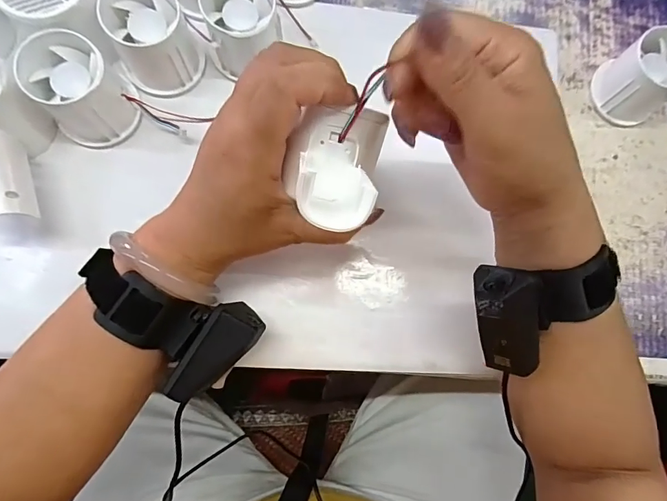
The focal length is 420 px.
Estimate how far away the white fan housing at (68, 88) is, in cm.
28.3
